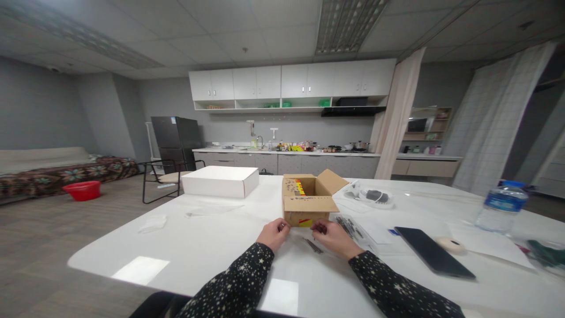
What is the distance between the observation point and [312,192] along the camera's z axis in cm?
66.2

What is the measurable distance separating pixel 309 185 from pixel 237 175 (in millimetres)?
371

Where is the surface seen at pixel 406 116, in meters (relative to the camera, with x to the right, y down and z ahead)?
(1.603, -0.764, 1.796)

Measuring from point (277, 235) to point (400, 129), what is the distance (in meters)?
2.396

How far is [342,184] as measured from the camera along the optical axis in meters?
0.444

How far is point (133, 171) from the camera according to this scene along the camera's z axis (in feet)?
12.227

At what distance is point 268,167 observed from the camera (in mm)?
2502

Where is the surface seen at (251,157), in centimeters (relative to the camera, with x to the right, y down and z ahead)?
(-55.3, -9.6, 247.0)

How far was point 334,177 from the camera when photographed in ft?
1.610

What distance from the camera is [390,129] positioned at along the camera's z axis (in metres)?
2.067

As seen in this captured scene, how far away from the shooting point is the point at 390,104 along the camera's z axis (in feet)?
6.606

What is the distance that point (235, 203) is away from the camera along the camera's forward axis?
2.141 feet

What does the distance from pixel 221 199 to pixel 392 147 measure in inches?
93.81

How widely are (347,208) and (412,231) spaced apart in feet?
0.696

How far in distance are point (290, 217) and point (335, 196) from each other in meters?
0.388

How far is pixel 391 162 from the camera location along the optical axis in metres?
2.106

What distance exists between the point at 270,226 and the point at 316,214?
161 millimetres

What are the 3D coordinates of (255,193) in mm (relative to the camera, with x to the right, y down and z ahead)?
(-147, 235, 761)
